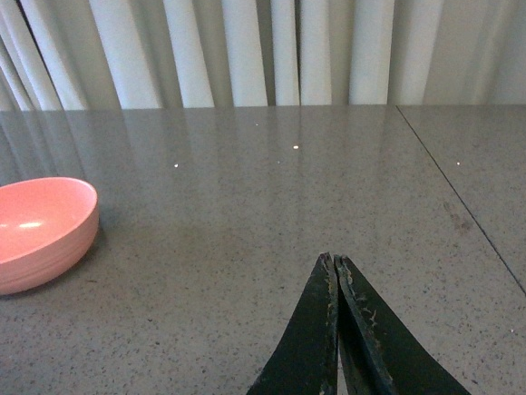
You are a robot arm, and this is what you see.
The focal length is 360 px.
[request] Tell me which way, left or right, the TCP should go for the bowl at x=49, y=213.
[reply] left
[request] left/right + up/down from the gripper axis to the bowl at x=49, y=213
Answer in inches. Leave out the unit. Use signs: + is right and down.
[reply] [-10.4, 5.9]
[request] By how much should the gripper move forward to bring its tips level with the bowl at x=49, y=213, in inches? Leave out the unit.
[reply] 9.3
